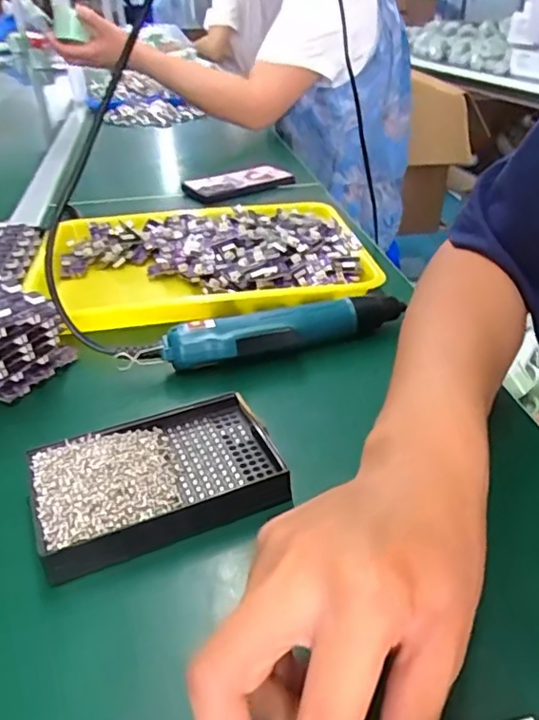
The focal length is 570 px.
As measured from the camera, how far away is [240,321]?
459 millimetres

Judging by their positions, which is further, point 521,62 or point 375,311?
point 521,62

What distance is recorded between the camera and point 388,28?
108.9 cm

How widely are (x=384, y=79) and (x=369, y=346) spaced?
836 mm

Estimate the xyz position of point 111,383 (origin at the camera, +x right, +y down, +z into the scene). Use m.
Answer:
(-0.126, 0.020, 0.468)

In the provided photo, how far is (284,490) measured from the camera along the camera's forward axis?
1.100ft

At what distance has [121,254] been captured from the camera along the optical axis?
2.098 feet

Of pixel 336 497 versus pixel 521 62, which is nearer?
pixel 336 497

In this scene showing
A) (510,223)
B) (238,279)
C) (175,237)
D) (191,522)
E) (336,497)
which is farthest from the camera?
(175,237)

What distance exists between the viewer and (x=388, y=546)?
0.611ft

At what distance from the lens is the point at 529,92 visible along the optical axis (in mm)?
1581

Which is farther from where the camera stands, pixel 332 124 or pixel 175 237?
pixel 332 124

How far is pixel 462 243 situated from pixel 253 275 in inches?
8.58

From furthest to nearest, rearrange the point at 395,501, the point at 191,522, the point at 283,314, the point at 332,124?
1. the point at 332,124
2. the point at 283,314
3. the point at 191,522
4. the point at 395,501

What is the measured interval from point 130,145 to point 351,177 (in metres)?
0.474

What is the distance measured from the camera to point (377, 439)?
0.871 ft

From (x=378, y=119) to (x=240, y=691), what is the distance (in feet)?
3.719

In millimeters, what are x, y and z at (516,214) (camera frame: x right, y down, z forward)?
(154, -90, 354)

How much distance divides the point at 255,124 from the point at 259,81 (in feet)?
0.273

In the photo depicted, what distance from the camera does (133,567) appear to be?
0.310 m

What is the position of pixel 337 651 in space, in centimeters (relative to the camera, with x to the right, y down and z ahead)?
(2.1, 9.1, 17.4)

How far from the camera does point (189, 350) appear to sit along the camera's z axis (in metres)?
0.443

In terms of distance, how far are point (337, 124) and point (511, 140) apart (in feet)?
5.533
